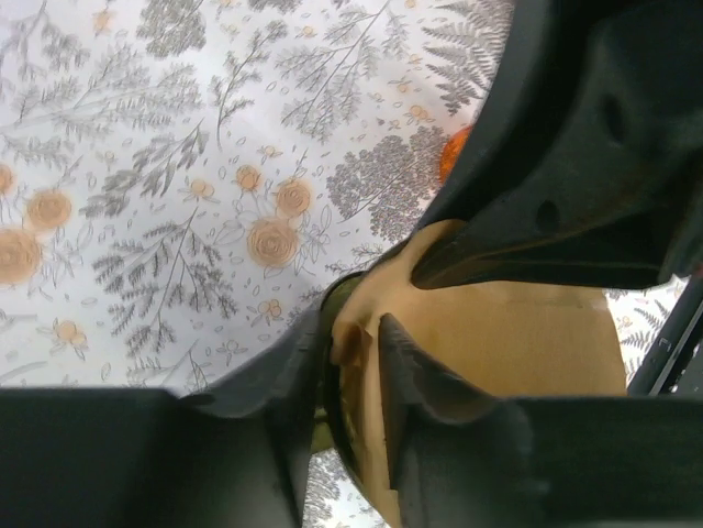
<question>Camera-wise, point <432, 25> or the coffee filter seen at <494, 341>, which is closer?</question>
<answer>the coffee filter seen at <494, 341></answer>
